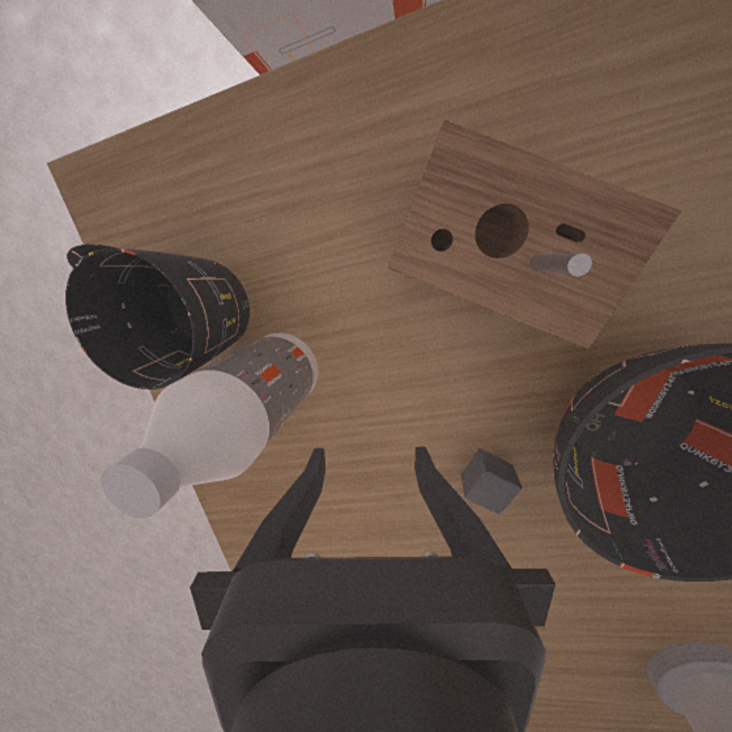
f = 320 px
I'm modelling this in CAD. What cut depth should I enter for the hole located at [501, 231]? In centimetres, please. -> Approx. 4 centimeters.
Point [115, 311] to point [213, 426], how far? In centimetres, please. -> Approx. 16 centimeters.
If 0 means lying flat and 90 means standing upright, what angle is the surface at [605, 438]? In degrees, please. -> Approx. 0 degrees.
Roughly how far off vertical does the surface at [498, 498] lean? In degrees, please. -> Approx. 90 degrees.
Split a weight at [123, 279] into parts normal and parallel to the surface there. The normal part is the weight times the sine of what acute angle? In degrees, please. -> Approx. 5 degrees.
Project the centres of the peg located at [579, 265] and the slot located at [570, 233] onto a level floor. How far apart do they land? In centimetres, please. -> Approx. 2 centimeters.
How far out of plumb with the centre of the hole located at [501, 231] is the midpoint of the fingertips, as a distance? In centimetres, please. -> Approx. 13 centimeters.
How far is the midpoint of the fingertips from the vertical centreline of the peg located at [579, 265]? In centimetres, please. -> Approx. 13 centimeters.
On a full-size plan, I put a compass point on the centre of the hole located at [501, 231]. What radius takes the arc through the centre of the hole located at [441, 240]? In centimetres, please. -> Approx. 3 centimeters.
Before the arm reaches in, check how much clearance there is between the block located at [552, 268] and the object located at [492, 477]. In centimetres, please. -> Approx. 12 centimeters.
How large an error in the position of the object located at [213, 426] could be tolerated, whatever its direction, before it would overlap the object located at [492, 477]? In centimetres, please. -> Approx. 16 centimeters.
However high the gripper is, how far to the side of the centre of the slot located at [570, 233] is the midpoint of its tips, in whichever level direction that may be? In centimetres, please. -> Approx. 15 centimeters.
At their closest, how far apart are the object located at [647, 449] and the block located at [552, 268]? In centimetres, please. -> Approx. 2 centimeters.
